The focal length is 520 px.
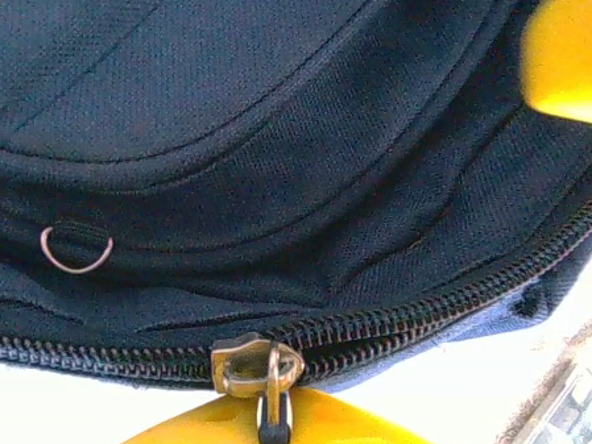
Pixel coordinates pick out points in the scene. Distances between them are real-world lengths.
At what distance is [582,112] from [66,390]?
15.1 centimetres

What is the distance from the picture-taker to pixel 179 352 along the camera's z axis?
90 millimetres

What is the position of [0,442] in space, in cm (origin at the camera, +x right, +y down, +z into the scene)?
(-8.7, 6.5, 14.5)

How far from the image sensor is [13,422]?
0.481 feet

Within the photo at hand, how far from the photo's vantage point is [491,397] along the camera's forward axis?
8.73 inches

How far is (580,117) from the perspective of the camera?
78 millimetres

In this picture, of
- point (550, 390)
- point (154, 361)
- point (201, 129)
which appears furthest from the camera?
point (550, 390)

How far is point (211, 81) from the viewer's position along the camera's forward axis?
12.2 cm

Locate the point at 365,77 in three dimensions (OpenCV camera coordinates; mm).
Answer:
(18, -39, 139)

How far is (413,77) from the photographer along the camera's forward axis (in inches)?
5.65

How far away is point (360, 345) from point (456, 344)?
0.135 m

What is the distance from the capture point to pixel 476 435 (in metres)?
0.218

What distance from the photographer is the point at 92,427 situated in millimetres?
156

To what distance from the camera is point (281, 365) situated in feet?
0.275

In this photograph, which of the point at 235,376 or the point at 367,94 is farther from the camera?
the point at 367,94

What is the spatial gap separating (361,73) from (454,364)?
5.19 inches

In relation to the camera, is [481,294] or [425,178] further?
[425,178]

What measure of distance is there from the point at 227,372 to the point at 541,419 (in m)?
0.199

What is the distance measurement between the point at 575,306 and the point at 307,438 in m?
0.213

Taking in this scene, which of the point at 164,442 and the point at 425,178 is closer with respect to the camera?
the point at 164,442

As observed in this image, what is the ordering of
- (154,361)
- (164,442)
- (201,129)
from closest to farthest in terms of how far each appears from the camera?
(164,442) < (154,361) < (201,129)

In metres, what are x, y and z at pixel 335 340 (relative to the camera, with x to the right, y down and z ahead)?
(0.007, 0.021, 0.092)
